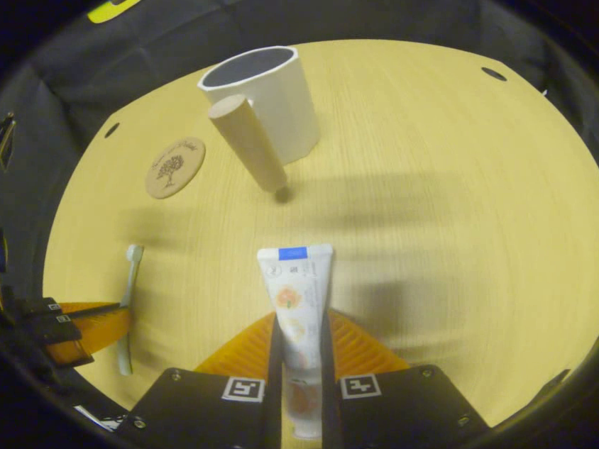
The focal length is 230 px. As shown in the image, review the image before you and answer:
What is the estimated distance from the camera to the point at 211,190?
18.3cm

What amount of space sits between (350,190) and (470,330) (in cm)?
14.0

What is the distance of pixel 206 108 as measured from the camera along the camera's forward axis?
24.1 cm

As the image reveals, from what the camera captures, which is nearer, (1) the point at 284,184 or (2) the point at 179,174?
(1) the point at 284,184

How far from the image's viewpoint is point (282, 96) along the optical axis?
0.380 feet

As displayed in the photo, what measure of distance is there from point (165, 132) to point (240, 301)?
0.871ft

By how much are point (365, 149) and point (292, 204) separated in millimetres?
77

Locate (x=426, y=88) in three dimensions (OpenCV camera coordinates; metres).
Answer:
(0.146, -0.178, 0.185)

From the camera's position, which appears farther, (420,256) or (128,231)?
(128,231)

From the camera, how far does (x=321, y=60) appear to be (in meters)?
0.244

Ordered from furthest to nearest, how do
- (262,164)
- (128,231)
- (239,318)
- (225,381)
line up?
(128,231) → (239,318) → (262,164) → (225,381)

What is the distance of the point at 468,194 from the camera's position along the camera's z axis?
0.135 metres

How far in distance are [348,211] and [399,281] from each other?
61 millimetres

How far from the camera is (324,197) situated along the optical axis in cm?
15.8

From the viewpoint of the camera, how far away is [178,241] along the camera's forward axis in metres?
0.172

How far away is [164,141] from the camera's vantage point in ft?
0.769

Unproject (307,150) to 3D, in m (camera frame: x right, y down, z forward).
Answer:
(0.006, -0.066, 0.170)

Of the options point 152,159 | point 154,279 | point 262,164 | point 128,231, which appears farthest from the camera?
point 152,159

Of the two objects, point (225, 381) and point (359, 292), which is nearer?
point (225, 381)

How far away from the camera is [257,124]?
97 mm

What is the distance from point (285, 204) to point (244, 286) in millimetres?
71

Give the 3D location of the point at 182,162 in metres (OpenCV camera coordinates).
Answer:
(-0.118, -0.071, 0.203)

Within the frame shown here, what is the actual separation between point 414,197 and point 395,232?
33 millimetres
